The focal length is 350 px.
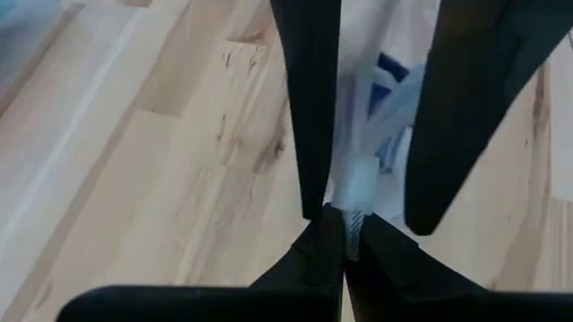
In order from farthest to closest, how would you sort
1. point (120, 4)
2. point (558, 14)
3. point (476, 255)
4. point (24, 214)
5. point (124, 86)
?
1. point (120, 4)
2. point (124, 86)
3. point (24, 214)
4. point (476, 255)
5. point (558, 14)

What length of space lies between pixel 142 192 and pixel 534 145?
0.277m

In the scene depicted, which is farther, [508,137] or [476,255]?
[508,137]

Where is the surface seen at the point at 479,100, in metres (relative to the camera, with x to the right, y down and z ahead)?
(0.044, -0.014, 0.078)

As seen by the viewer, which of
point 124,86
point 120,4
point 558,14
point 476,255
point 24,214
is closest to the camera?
point 558,14

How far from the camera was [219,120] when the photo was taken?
27.7cm

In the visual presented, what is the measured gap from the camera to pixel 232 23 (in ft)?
1.047

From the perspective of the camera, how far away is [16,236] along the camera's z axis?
0.846 feet

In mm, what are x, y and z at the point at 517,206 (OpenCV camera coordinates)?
(147, 29, 218)

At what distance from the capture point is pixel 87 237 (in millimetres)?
250

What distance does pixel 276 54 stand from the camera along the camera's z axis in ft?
0.970

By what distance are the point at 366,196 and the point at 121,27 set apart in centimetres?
32.8

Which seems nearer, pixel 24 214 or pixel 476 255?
pixel 476 255

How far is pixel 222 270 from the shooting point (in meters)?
0.228

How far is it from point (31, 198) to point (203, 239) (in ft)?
0.466

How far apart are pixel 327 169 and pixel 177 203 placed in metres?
0.188

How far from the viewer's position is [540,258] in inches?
8.03

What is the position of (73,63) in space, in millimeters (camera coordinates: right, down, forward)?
(-194, -89, 325)

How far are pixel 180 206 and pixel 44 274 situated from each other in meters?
0.100

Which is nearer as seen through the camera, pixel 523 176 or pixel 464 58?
pixel 464 58

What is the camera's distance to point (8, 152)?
29.1 cm

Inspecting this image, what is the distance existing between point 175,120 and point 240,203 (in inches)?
3.60

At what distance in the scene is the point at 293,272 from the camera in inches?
2.49
